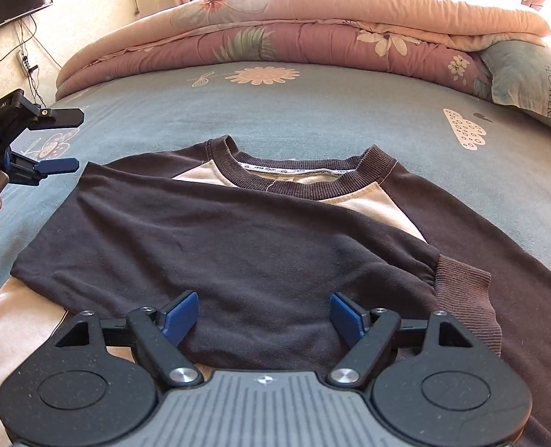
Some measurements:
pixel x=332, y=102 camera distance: 0.382 m
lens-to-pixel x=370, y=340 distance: 0.076 m
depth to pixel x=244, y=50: 0.585 m
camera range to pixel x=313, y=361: 0.113 m
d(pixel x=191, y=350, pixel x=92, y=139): 0.449 m
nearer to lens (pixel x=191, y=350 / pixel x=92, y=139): pixel x=191, y=350
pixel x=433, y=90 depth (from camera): 0.436 m
